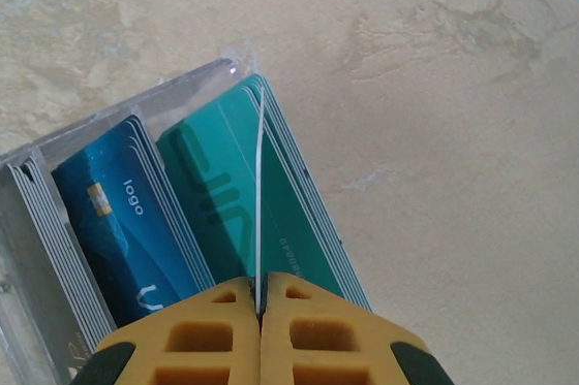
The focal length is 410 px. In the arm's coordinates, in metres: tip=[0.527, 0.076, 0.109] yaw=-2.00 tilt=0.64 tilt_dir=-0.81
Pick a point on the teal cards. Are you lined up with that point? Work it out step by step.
Teal cards: pixel (221, 203)
Going straight down, the gripper lands at: (236, 272)
Offset right in the image: about -0.005 m
Offset up in the image: about 0.021 m
Image right, in the arm's axes = (cos(yaw), sin(yaw)) = (cos(-2.00), sin(-2.00)) = (-0.416, -0.909)
Image up, in the arm's axes = (-sin(yaw), cos(yaw)) = (0.909, -0.416)
Move = offset right * image right + offset up * image up = -0.005 * (-0.416, -0.909) + 0.021 * (0.909, -0.416) = (0.021, -0.004) m
New position = tip + move = (0.527, 0.076) + (0.021, -0.004) = (0.548, 0.072) m
Length of the move = sqrt(0.021^2 + (-0.004)^2) = 0.021 m
Lined up (within 0.02 m)? 0.021 >= 0.02, so no
